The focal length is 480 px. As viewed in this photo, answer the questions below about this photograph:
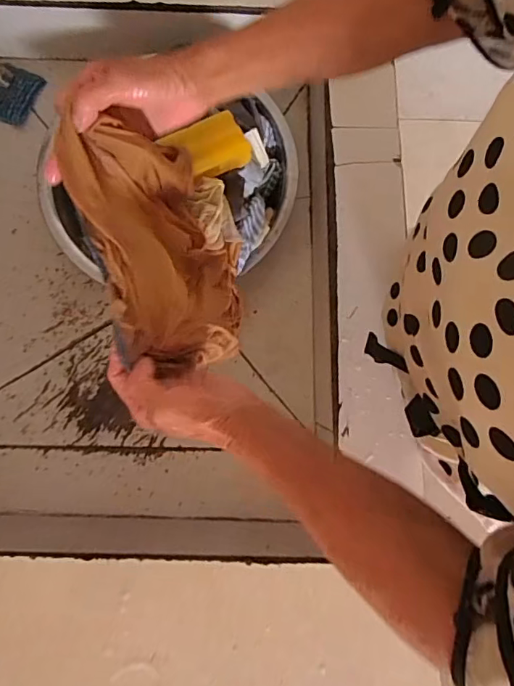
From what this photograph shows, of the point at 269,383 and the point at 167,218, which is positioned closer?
the point at 167,218

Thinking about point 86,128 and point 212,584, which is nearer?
point 86,128

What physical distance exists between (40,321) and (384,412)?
1.610 ft

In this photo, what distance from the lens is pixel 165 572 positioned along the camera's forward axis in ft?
1.837

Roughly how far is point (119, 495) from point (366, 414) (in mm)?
347

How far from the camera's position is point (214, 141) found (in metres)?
0.531

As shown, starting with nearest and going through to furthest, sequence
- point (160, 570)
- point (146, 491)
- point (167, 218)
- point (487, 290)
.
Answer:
point (487, 290) < point (167, 218) < point (160, 570) < point (146, 491)

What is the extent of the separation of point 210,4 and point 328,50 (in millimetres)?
387

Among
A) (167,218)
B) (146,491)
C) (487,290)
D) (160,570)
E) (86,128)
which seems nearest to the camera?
(487,290)

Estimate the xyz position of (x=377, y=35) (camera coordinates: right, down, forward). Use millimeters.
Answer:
(87, -224, 309)

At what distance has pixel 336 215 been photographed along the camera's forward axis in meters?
0.589

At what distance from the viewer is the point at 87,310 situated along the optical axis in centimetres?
71.5

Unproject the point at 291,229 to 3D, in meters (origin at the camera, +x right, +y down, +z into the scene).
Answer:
(0.053, -0.187, 0.732)

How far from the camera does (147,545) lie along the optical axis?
2.067 feet

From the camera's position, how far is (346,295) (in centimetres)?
59.0

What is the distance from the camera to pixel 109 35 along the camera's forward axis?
2.156 ft

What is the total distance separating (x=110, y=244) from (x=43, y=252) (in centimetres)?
38.6

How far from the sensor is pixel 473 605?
0.315 m

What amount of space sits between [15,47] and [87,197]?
54.0 centimetres

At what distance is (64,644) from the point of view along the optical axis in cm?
57.3

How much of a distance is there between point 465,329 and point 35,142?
746 millimetres

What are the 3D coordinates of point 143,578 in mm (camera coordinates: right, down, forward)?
(-117, 227, 560)

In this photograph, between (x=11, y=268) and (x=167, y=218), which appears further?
(x=11, y=268)
